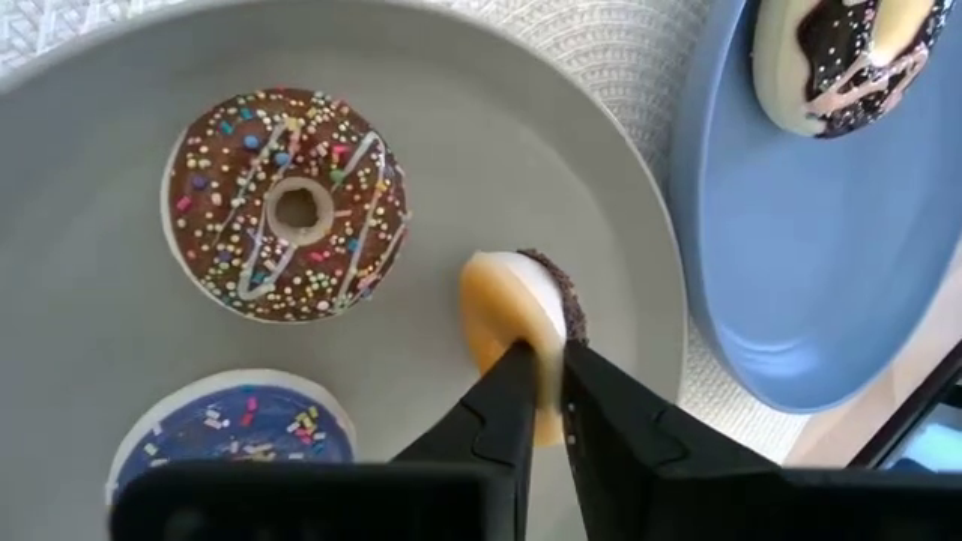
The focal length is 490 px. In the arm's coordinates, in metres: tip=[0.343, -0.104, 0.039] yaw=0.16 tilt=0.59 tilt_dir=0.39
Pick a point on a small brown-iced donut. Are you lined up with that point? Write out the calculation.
Small brown-iced donut: pixel (519, 307)
Spot straight below the gripper: (447, 316)
Offset right in the image ≈ -0.005 m (measured parallel to the ground, though from here the point appears right of the landing spot)
Offset up in the image ≈ 0.014 m
Image right, in the arm's axes = (cos(yaw), sin(yaw)) = (cos(0.16), sin(0.16)) = (0.987, 0.159)
Image up, in the arm's axes = (-sin(yaw), cos(yaw)) = (-0.159, 0.987)
Move = offset right · image right + offset up · image up = -0.005 · (0.987, 0.159) + 0.014 · (-0.159, 0.987) = (-0.007, 0.013) m
New position = tip + move = (0.343, -0.104) + (-0.007, 0.013) = (0.336, -0.091) m
Length of the move = √((-0.007)² + 0.013²) = 0.015 m
Lined up (within 0.02 m)? 0.015 < 0.02, so yes
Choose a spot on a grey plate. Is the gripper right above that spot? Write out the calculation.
Grey plate: pixel (90, 226)
Spot straight below the gripper: (447, 316)
Offset right in the image ≈ -0.078 m
Offset up in the image ≈ 0.032 m
Image right, in the arm's axes = (cos(yaw), sin(yaw)) = (cos(0.16), sin(0.16)) = (0.987, 0.159)
Image up, in the arm's axes = (-sin(yaw), cos(yaw)) = (-0.159, 0.987)
Move = offset right · image right + offset up · image up = -0.078 · (0.987, 0.159) + 0.032 · (-0.159, 0.987) = (-0.082, 0.019) m
New position = tip + move = (0.343, -0.104) + (-0.082, 0.019) = (0.261, -0.085) m
Length of the move = √((-0.082)² + 0.019²) = 0.084 m
Lined up (within 0.02 m)? 0.084 ≥ 0.02, so no
